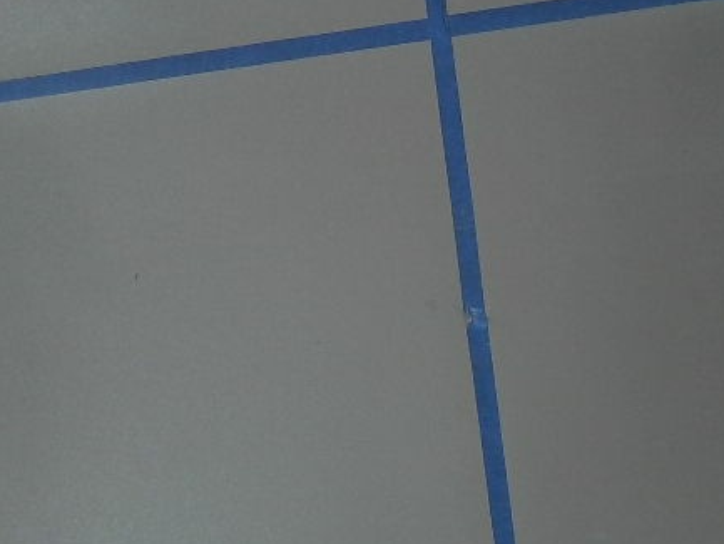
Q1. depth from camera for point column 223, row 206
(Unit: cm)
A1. That's 37.7 centimeters.

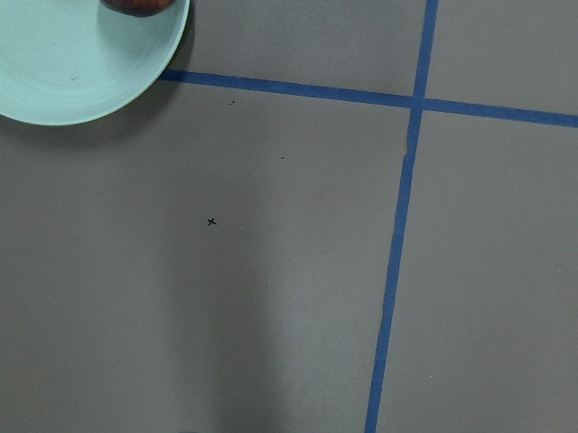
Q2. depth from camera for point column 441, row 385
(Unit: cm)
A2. That's 37.9 centimeters.

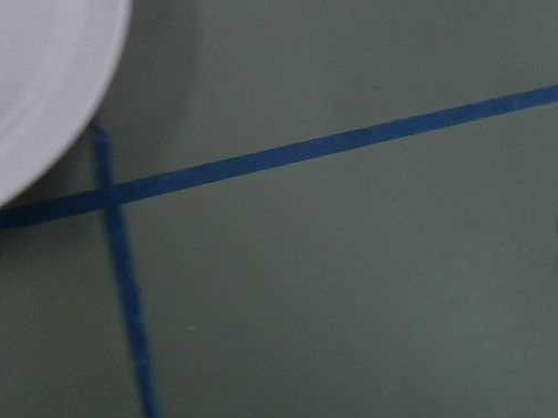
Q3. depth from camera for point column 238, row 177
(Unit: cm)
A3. That's 27.0 centimeters.

